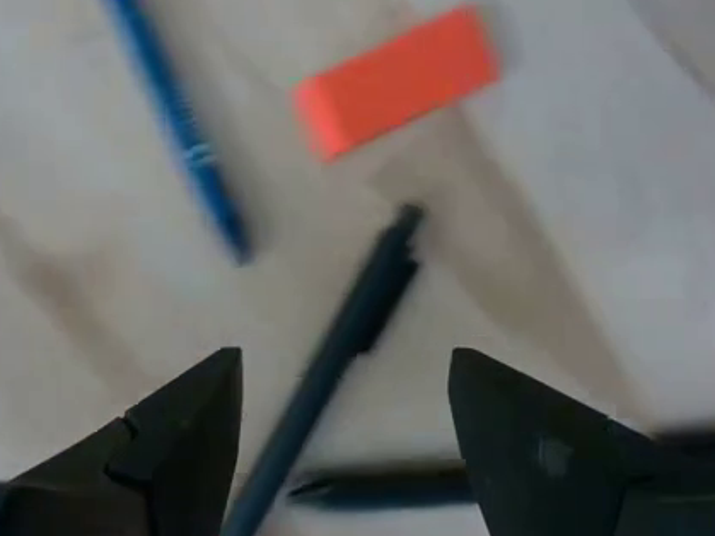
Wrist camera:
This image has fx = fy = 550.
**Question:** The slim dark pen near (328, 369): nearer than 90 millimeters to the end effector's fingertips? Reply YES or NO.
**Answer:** YES

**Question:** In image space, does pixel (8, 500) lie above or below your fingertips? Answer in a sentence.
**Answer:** Pixel (8, 500) appears below the fingertips in the picture.

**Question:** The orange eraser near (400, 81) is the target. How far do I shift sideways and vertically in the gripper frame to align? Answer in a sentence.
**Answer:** Aligning the claw with the orange eraser near (400, 81) in the tool frame takes 15 millimeters right and 55 millimeters up.

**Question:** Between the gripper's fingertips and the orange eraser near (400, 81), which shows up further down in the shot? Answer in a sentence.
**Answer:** The gripper's fingertips are further down in the shot.

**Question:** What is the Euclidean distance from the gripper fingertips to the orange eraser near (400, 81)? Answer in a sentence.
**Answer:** The distance separating the orange eraser near (400, 81) from the fingertips is 81 millimeters.

